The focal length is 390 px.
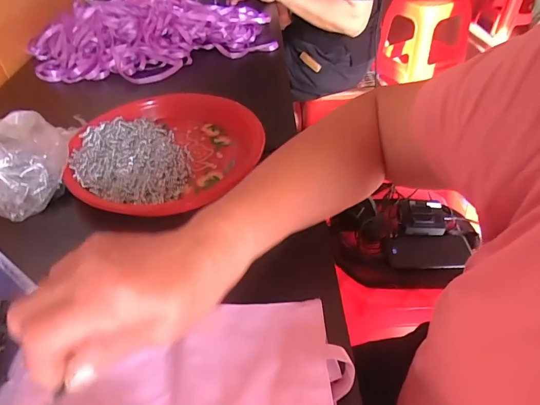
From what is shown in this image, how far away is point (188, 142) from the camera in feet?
1.72

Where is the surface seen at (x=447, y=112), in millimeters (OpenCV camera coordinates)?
(125, -63, 276)

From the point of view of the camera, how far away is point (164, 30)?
74.4cm

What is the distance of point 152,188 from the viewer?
440 mm

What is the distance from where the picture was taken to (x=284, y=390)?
0.870 ft

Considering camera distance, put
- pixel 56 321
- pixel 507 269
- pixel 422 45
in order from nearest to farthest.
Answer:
pixel 56 321 < pixel 507 269 < pixel 422 45

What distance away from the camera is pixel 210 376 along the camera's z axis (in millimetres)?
283

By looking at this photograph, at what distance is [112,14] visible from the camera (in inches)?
29.15

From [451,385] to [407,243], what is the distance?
1.616 feet

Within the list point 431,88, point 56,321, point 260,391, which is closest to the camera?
point 56,321

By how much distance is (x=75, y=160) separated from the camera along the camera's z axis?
1.510 ft

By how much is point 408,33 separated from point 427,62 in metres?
0.35

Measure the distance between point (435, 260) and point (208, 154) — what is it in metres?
0.45

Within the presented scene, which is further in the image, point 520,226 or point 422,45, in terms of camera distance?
point 422,45

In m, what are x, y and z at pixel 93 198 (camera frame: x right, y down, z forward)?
(-0.187, -0.005, 0.415)

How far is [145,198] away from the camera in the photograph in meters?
0.43

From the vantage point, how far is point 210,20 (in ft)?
2.57

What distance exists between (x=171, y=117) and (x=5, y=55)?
39.3 centimetres

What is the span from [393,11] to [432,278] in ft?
5.99

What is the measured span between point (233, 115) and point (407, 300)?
16.68 inches

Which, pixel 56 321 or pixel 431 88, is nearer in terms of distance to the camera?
pixel 56 321

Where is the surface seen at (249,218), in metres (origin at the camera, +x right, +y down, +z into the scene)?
(-0.015, 0.012, 0.286)

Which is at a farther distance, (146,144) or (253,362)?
(146,144)
